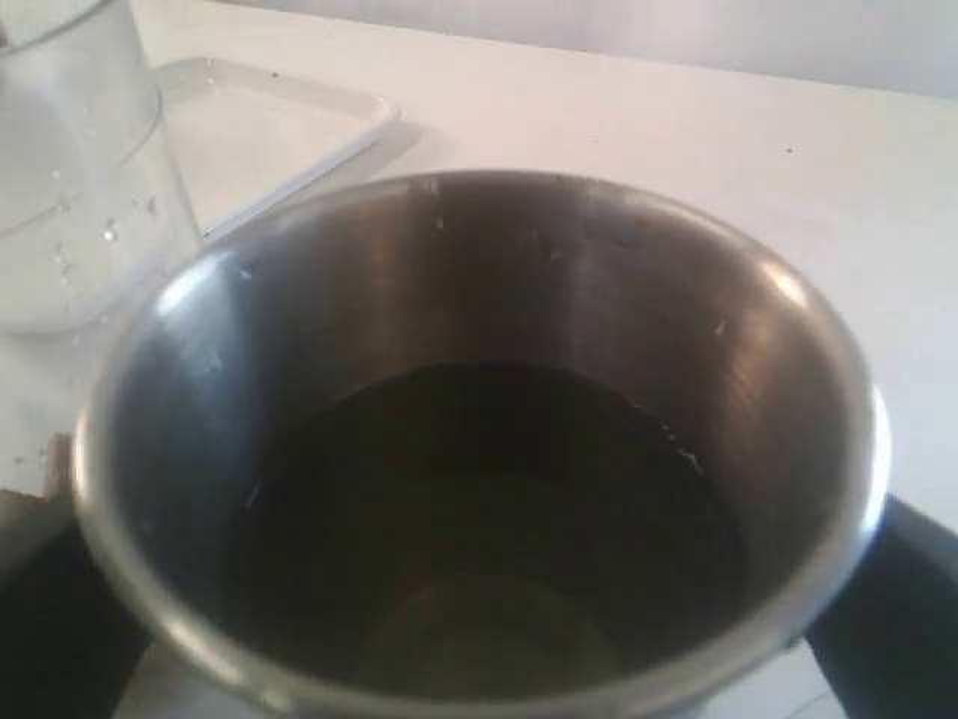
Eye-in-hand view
What planar move lines the claw up with the tray at (255,134), no forward motion?
left 5 in, then up 1 in
